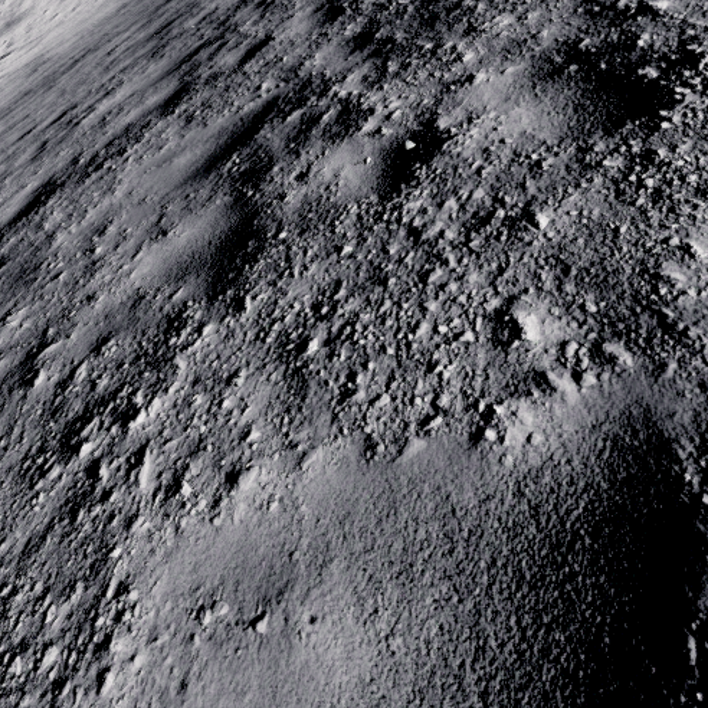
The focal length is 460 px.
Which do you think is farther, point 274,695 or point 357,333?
point 357,333

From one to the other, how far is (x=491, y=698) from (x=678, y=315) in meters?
1.21

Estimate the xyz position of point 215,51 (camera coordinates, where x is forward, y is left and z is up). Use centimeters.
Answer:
(635, 196, 425)

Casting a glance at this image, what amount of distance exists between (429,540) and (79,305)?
2842 millimetres

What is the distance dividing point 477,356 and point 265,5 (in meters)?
7.63

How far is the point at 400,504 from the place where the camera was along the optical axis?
4.67 feet

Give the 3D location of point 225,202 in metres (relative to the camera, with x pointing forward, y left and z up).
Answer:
(3.21, 0.92, 1.07)

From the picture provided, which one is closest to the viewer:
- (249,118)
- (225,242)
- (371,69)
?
(225,242)

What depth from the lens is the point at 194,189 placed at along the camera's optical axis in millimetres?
3557

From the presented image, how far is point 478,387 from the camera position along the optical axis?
159 cm

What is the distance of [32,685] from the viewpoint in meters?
1.45

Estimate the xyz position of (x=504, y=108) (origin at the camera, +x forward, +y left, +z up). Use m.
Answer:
(2.61, -0.82, 1.35)

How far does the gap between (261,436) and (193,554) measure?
0.47 m

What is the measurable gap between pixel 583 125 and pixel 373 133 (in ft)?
4.19

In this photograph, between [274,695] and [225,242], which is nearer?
[274,695]

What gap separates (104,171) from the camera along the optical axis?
4.84 metres

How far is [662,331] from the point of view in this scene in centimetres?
149

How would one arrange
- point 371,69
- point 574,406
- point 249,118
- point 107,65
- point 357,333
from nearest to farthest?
1. point 574,406
2. point 357,333
3. point 371,69
4. point 249,118
5. point 107,65

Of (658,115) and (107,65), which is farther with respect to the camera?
(107,65)

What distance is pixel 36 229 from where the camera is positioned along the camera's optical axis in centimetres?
450

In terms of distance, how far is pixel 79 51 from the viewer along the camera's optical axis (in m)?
13.6

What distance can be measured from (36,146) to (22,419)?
22.9 feet

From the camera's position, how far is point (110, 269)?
322 centimetres
